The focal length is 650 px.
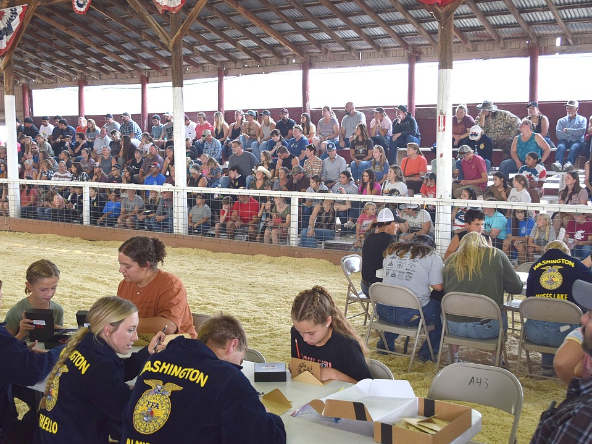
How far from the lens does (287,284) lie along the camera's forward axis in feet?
28.0

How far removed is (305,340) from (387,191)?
649cm

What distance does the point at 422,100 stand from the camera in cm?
1633

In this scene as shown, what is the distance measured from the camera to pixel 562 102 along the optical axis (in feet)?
46.8

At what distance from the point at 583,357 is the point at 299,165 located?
8237 millimetres

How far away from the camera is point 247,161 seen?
12.0 metres

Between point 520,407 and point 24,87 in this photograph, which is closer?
point 520,407

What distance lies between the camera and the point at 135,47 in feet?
62.1

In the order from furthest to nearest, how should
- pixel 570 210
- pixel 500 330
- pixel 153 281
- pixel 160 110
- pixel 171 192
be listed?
pixel 160 110
pixel 171 192
pixel 570 210
pixel 500 330
pixel 153 281

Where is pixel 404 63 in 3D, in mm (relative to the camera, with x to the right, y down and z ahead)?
(2622, -3832, 15718)

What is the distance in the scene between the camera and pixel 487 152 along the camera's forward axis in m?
11.2

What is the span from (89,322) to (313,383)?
1103 mm

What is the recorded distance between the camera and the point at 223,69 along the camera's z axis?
1874cm

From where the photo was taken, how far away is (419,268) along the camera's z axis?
5380 mm

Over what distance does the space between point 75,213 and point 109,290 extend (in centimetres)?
589

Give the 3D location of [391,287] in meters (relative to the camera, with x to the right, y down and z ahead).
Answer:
(0.76, 0.52, 5.21)

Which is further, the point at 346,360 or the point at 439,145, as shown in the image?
the point at 439,145

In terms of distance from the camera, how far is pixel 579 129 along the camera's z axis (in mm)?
11294

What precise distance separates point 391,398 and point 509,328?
370 cm

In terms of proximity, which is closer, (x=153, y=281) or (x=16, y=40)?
(x=153, y=281)

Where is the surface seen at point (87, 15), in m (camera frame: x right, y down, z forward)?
(-5.54, -5.49, 17.13)

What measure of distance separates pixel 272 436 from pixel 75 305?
5.63m

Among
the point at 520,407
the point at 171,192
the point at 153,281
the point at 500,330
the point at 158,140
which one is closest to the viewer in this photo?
the point at 520,407
